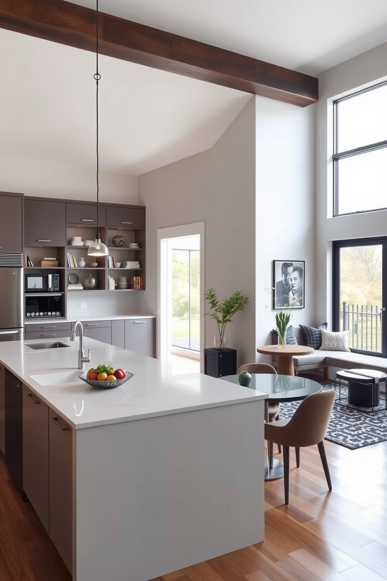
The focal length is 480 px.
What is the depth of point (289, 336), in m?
6.340
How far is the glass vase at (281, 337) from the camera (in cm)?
589.5
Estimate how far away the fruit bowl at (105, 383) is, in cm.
260.9
